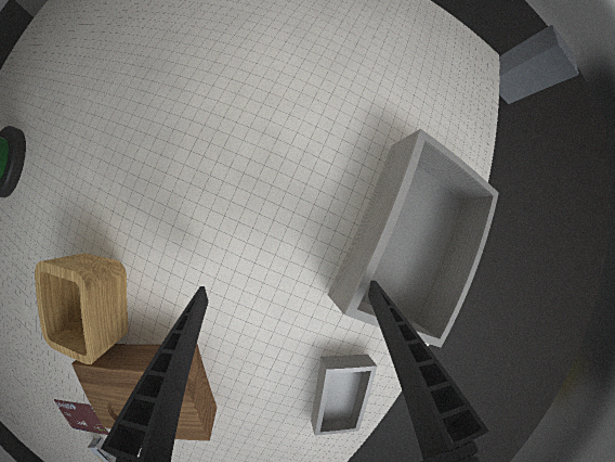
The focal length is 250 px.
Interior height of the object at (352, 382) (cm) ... 1.8 centimetres
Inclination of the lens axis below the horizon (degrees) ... 80°
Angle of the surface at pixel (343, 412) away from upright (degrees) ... 88°
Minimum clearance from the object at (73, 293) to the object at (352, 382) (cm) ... 18.3 centimetres
